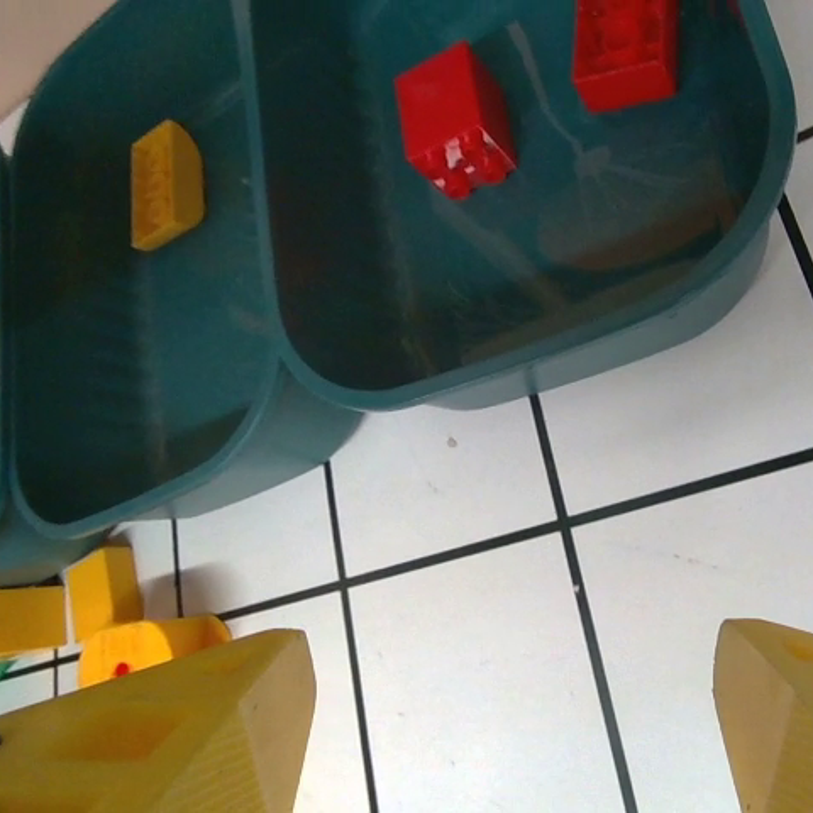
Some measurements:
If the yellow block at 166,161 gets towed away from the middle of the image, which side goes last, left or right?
right
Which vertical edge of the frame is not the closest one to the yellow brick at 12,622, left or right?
right
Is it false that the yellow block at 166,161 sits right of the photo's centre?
yes
